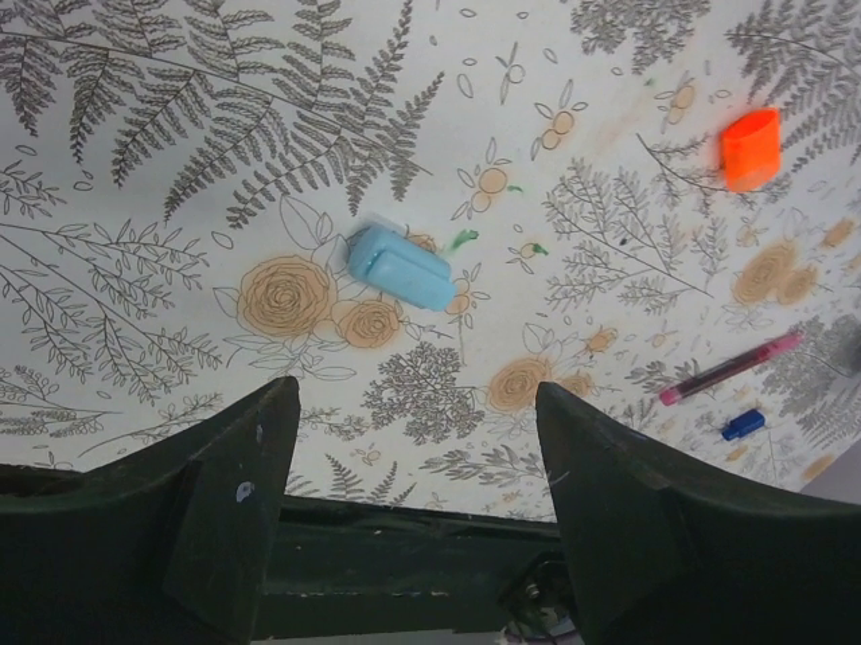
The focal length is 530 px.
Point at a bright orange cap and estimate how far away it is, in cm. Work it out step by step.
Location: (751, 140)
Edge pixels: (750, 113), (750, 190)
Size in pixels = 190 - 113 = 77 px
True size ≈ 3.5 cm
Depth = focal length × true size / size in pixels = 530 × 3.5 / 77 = 24.1 cm
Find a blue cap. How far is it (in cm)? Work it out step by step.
Location: (751, 419)
Edge pixels: (724, 436), (761, 414)
Size in pixels = √((761 - 724)² + (436 - 414)²) = 43 px
True size ≈ 3.4 cm
Depth = focal length × true size / size in pixels = 530 × 3.4 / 43 = 41.9 cm
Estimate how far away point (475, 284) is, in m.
0.248
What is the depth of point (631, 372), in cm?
33.5
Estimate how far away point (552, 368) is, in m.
0.304
